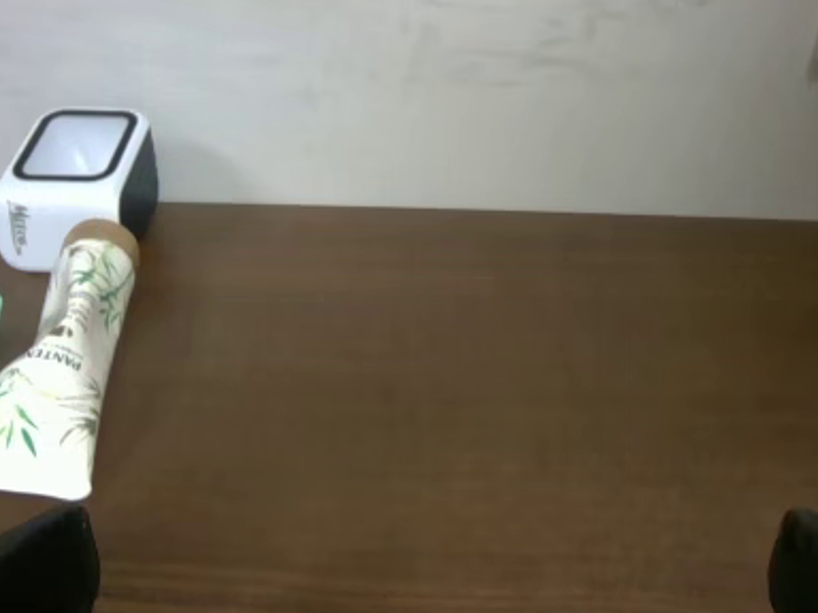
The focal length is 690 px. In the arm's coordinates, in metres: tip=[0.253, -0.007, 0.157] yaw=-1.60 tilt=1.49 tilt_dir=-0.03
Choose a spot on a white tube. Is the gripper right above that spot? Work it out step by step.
White tube: at (13, 443)
Going straight down, the gripper lands: below the image
Error right in the image ≈ -0.185 m
Error up in the image ≈ 0.170 m
Image right, in the arm's axes = (cos(yaw), sin(yaw)) = (cos(-1.60), sin(-1.60)) = (-0.029, -1.000)
Image up, in the arm's axes = (-sin(yaw), cos(yaw)) = (1.000, -0.029)
Move = error right * image right + error up * image up = -0.185 * (-0.029, -1.000) + 0.170 * (1.000, -0.029) = (0.175, 0.180) m
New position = tip + move = (0.253, -0.007) + (0.175, 0.180) = (0.428, 0.173) m
Distance to move = sqrt(0.175^2 + 0.180^2) = 0.251 m
Lined up (within 0.02 m)? 0.251 >= 0.02, so no
